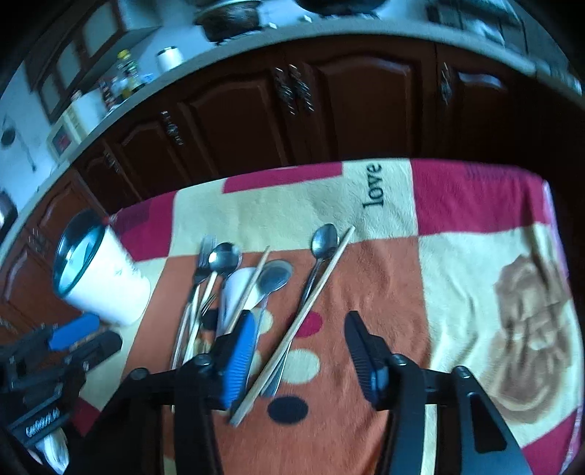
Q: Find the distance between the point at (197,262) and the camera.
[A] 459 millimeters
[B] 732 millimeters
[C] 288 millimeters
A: [C] 288 millimeters
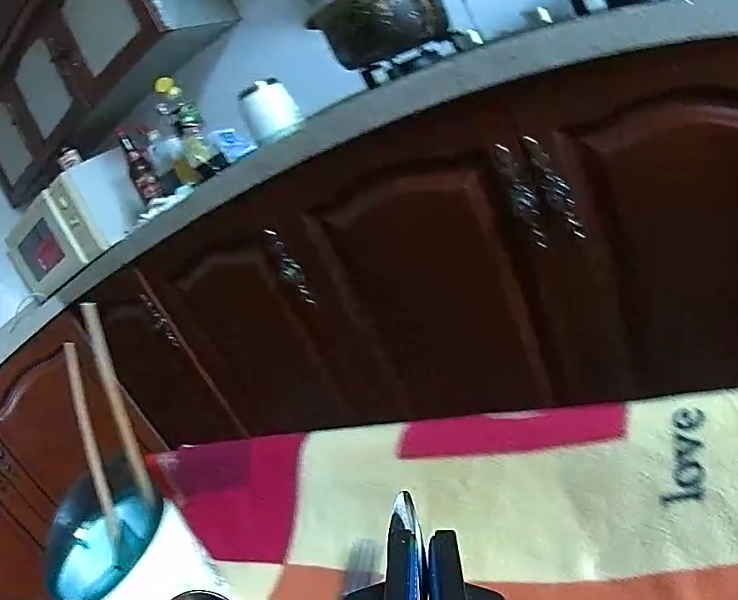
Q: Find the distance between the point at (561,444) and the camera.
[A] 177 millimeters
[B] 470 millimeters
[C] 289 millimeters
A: [C] 289 millimeters
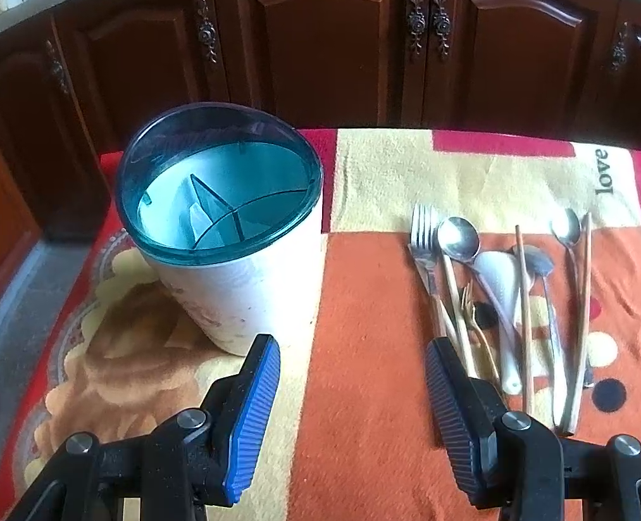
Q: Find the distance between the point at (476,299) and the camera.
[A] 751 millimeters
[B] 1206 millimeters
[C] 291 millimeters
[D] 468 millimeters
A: [C] 291 millimeters
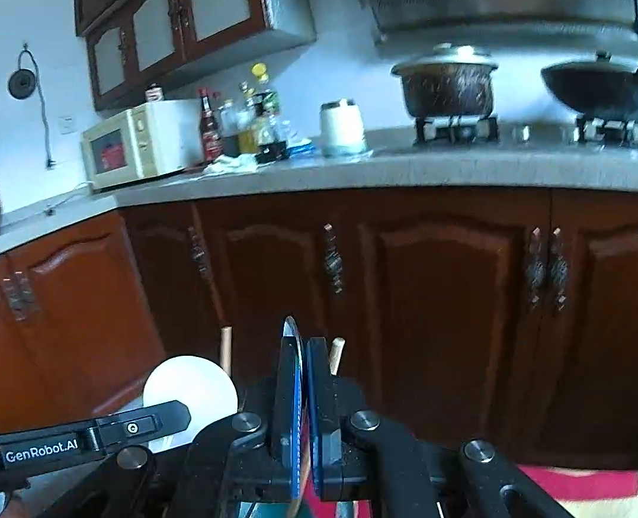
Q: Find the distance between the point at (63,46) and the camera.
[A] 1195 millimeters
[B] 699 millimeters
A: [A] 1195 millimeters
